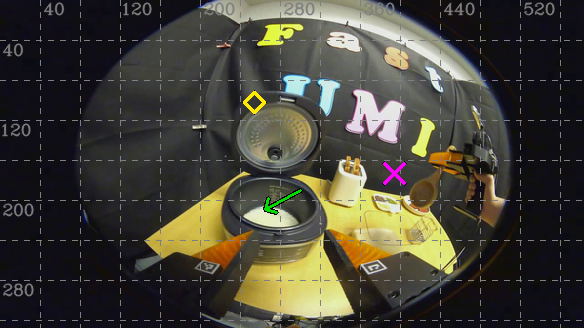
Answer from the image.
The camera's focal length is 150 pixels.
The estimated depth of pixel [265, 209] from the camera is 42.2 centimeters.
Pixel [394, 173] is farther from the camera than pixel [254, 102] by 49.8 centimeters.
